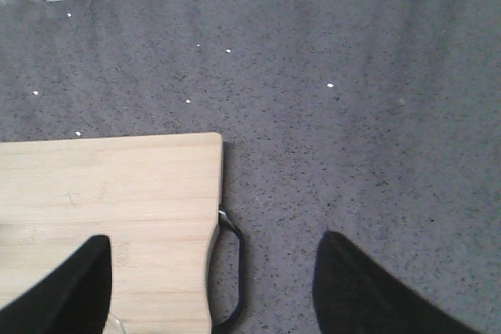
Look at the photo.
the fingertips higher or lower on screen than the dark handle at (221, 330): Higher.
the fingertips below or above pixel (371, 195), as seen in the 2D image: Below.
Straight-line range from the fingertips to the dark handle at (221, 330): 192 millimeters.
